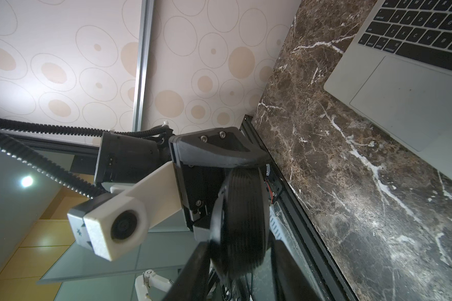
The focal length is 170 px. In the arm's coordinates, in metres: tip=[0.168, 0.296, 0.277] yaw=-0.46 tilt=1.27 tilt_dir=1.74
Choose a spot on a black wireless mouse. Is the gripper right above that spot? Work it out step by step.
Black wireless mouse: at (242, 212)
Spot straight below the gripper: (256, 249)
Offset right in the image ≈ -0.002 m
Offset up in the image ≈ 0.019 m
Image right, in the arm's axes = (cos(yaw), sin(yaw)) = (cos(-0.46), sin(-0.46)) = (0.896, -0.444)
Image up, in the arm's axes = (-sin(yaw), cos(yaw)) = (0.444, 0.896)
Move = offset right * image right + offset up * image up = -0.002 * (0.896, -0.444) + 0.019 * (0.444, 0.896) = (0.007, 0.018) m
Target = tip + move = (0.168, 0.296) + (0.007, 0.018) = (0.175, 0.314) m
Length of the move = sqrt(0.007^2 + 0.018^2) = 0.019 m
Lined up (within 0.02 m)? 0.019 < 0.02, so yes
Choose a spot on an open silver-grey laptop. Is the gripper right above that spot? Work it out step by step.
Open silver-grey laptop: at (408, 100)
Spot straight below the gripper: (256, 249)
Offset right in the image ≈ 0.032 m
Offset up in the image ≈ 0.174 m
Image right, in the arm's axes = (cos(yaw), sin(yaw)) = (cos(-0.46), sin(-0.46)) = (0.896, -0.444)
Image up, in the arm's axes = (-sin(yaw), cos(yaw)) = (0.444, 0.896)
Move = offset right * image right + offset up * image up = 0.032 * (0.896, -0.444) + 0.174 * (0.444, 0.896) = (0.106, 0.142) m
Target = tip + move = (0.168, 0.296) + (0.106, 0.142) = (0.274, 0.438) m
Length of the move = sqrt(0.106^2 + 0.142^2) = 0.177 m
Lined up (within 0.02 m)? 0.177 >= 0.02, so no
